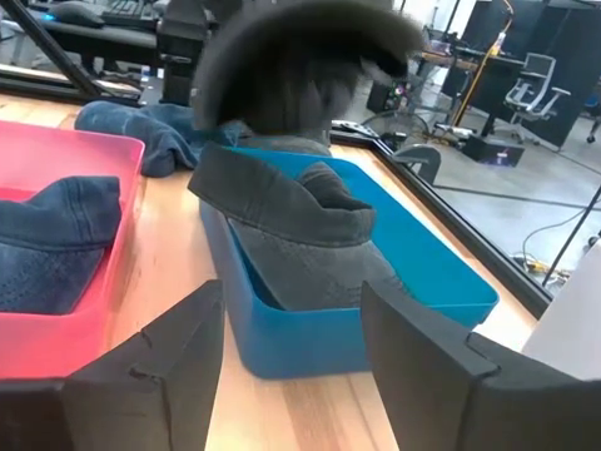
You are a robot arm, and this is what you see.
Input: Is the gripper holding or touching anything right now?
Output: No, the fingers are open with nothing gripped between them.
Input: What's the distance between the blue bin located at (x=431, y=268) and the surface at (x=200, y=243)? Tell me briefly.
Output: I get 209mm.
Input: I want the one farther from the camera, the surface at (x=574, y=306) or the surface at (x=148, y=28). Tell me briefly.
Output: The surface at (x=148, y=28).
Input: What margin of depth does the surface at (x=486, y=45) have over the surface at (x=477, y=249)? Tell me briefly.
Output: I'd say 3621mm.
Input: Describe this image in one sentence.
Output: A wrist camera view of two gripper fingers over a wooden table with a pink bin and a blue bin holding dark fabric items, with another dark item blurred above and a workspace with office chairs behind.
Input: In terms of depth, which comes first from the camera: the blue bin located at (x=431, y=268) or the surface at (x=438, y=98)? Tell me briefly.
Output: The blue bin located at (x=431, y=268) sits closer.
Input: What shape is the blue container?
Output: Rectangular with rounded corners, open top
